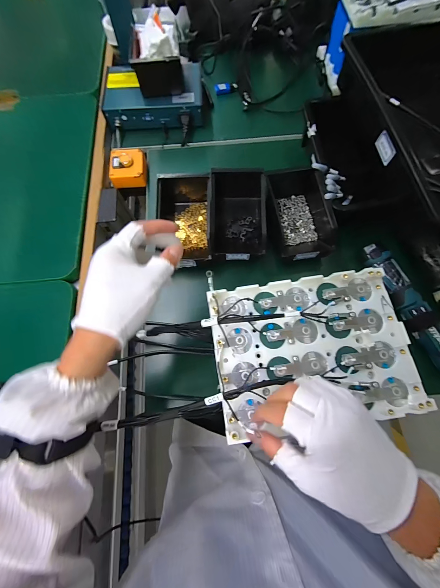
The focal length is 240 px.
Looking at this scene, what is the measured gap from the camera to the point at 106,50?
0.65 metres

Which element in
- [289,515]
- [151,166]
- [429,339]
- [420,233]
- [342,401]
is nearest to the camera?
[342,401]

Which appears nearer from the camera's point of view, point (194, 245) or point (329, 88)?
point (194, 245)

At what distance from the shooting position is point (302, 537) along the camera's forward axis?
11.05 inches

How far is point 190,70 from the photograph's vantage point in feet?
1.97

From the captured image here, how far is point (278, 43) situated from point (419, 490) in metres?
1.00

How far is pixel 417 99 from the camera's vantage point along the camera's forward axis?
0.60m

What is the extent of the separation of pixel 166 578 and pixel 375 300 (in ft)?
1.30

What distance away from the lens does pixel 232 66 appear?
2.235 feet

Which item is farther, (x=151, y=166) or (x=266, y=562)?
(x=151, y=166)

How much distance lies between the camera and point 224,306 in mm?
318

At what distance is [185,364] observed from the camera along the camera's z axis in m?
0.46

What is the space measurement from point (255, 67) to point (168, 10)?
30.3 centimetres

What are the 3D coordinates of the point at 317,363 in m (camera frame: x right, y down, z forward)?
(0.118, 0.084, 0.296)

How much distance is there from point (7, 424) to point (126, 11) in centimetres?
85.5

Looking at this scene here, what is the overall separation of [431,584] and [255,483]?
0.785 feet

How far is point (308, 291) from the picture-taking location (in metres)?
0.33

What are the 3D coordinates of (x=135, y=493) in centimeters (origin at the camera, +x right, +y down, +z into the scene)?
(-22.3, 52.5, 64.3)

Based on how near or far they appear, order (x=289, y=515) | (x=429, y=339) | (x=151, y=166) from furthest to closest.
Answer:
(x=151, y=166)
(x=429, y=339)
(x=289, y=515)

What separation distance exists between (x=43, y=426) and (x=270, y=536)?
0.29 meters

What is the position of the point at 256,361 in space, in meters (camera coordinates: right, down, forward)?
(0.044, 0.082, 0.299)

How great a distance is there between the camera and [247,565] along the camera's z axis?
0.845 ft

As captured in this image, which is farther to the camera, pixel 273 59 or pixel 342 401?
pixel 273 59
